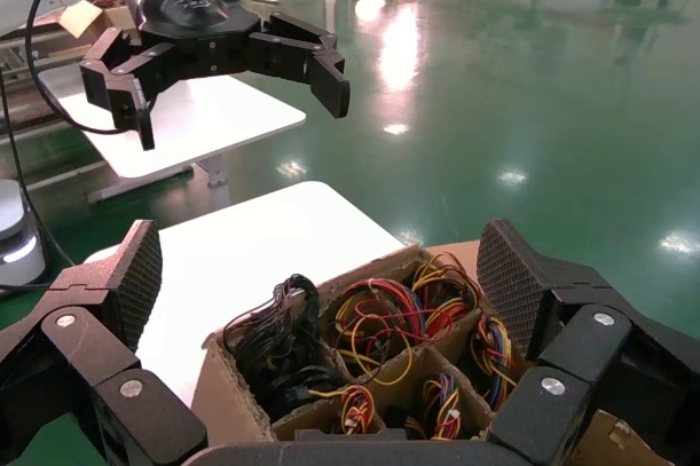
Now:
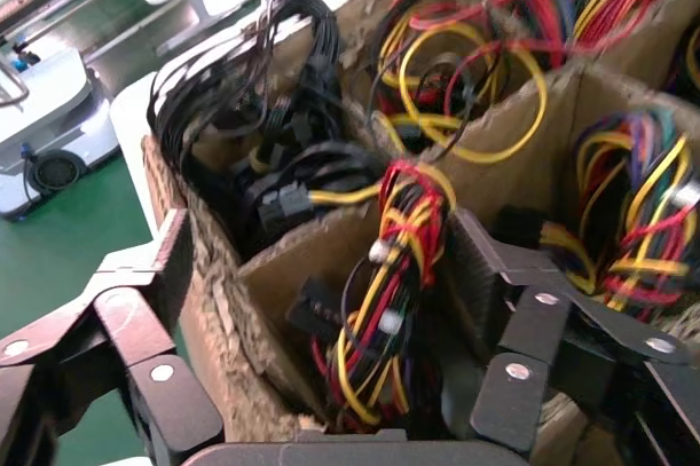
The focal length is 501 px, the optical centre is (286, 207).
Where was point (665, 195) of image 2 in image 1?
[449, 411]
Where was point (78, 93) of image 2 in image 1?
[12, 226]
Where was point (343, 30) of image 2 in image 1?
[320, 299]
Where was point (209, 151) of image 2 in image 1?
[247, 355]
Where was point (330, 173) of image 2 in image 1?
[314, 380]
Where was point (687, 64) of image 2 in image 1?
[471, 351]
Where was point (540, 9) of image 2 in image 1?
[411, 317]
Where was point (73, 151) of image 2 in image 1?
out of view
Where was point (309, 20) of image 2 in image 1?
[304, 291]
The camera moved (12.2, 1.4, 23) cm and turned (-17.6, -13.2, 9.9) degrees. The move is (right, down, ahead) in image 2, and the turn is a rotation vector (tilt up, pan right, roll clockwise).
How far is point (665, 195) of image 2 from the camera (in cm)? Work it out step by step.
Match in image 1: (449, 411)
Lens distortion: small
Without the rotation = (449, 411) rotated by (17.6, 13.2, -9.9) degrees = (595, 218)
Disparity in x = 595 - 665 = -70 px
Pixels from centre = 595 - 286 = 309 px
Depth = (focal length * move right - pixels from centre * move ahead) / disparity = (501 * 12.2 - 309 * 23) / (-70) = (6112.2 - 7107) / (-70) = -994.8 / (-70) = 14.2 cm
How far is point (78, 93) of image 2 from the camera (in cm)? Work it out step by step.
Match in image 1: (12, 226)
Lens distortion: small
Without the rotation = (12, 226) rotated by (17.6, 13.2, -9.9) degrees = (137, 109)
Disparity in x = 137 - 78 = 59 px
Pixels from centre = 137 - 286 = -149 px
Depth = (focal length * move right - pixels from centre * move ahead) / disparity = (501 * 12.2 - (-149) * 23) / 59 = (6112.2 - (-3427)) / 59 = 9539.2 / 59 = 161.7 cm
